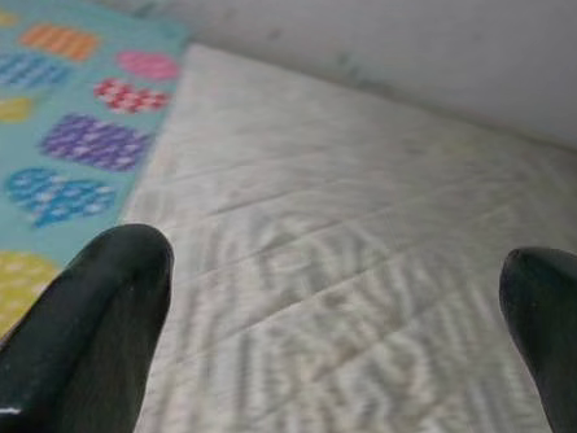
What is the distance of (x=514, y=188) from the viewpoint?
3.623ft

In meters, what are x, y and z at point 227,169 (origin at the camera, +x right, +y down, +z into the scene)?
(-0.093, -0.073, 0.823)

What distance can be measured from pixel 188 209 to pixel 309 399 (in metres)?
0.313

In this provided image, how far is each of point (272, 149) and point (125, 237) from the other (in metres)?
0.839

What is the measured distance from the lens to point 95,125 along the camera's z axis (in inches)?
32.10

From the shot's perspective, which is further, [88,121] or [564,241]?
[564,241]

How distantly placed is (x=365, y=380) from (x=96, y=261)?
0.504 metres

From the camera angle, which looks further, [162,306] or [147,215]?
[147,215]

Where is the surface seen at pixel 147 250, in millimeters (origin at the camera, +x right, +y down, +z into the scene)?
(-24, 6, 90)

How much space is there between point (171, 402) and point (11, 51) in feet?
2.410

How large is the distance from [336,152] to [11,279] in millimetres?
613

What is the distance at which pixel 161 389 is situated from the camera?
0.471m

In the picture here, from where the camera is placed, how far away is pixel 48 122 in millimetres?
782

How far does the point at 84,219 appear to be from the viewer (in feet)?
2.072

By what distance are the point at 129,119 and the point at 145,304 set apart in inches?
32.35

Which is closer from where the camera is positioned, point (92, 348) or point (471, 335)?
point (92, 348)

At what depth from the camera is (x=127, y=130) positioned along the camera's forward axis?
0.829m

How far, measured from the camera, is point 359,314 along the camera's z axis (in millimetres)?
630

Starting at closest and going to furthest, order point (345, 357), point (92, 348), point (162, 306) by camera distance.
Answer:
point (92, 348)
point (162, 306)
point (345, 357)

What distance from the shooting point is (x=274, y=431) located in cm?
46.7

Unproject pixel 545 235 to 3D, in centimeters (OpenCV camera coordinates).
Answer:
(47.6, 3.5, 96.0)

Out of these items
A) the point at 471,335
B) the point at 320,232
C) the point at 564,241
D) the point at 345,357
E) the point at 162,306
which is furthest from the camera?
the point at 564,241

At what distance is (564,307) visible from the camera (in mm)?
79
